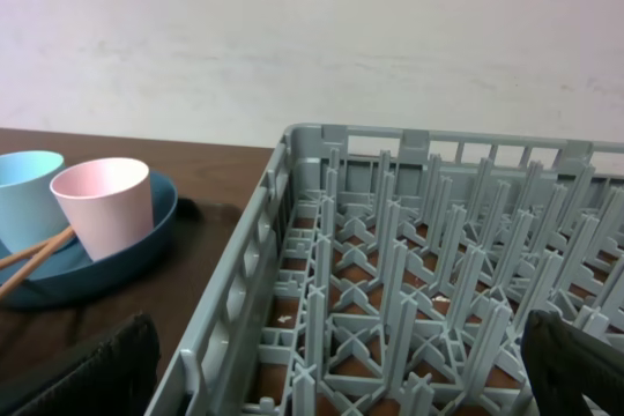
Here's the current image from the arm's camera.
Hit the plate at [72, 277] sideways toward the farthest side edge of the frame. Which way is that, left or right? right
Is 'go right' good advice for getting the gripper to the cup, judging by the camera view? no
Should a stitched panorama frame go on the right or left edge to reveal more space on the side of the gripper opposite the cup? right
